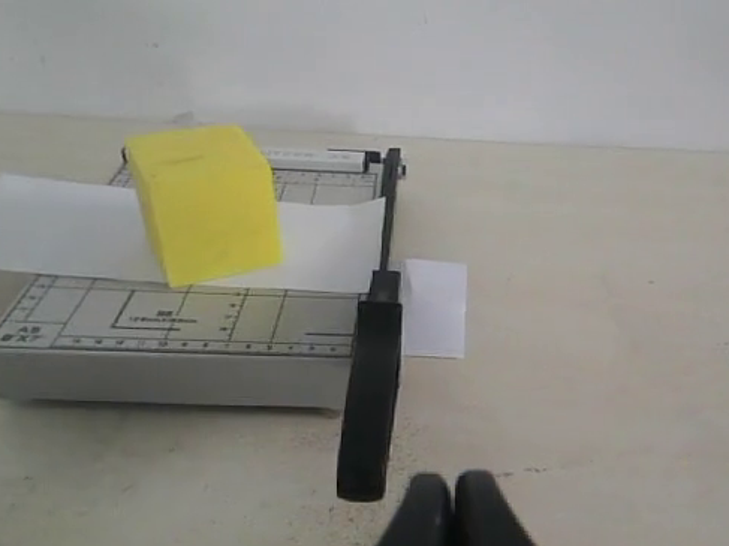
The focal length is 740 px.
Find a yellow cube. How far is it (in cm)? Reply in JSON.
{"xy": [205, 178], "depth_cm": 37.4}
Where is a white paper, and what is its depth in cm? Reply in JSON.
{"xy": [434, 284], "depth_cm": 47.8}
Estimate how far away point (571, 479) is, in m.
0.353
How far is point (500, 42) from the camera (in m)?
0.608
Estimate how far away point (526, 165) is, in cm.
63.1
